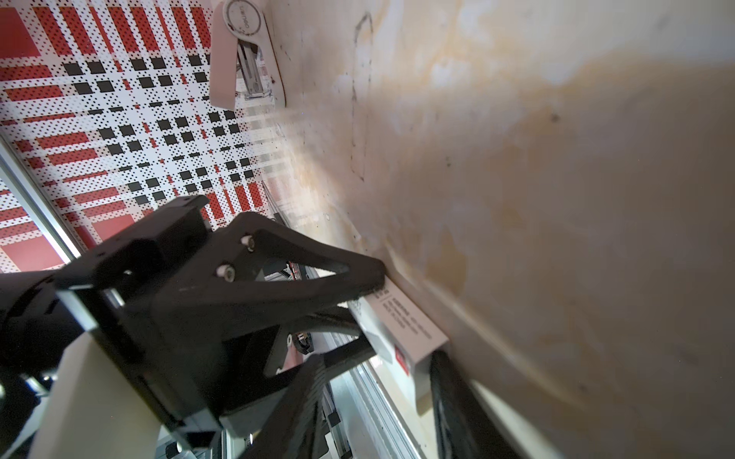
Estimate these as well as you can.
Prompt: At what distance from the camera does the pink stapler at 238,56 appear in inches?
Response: 7.2

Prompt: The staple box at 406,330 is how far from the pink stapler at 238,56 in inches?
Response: 8.0

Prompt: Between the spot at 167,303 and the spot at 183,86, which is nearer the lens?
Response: spot at 167,303

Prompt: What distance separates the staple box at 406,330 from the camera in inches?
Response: 3.7

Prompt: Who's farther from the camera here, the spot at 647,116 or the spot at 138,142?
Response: spot at 138,142

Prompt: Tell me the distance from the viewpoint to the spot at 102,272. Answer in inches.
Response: 3.2

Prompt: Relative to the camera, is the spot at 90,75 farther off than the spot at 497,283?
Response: Yes.

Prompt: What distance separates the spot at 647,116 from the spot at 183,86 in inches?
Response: 30.0

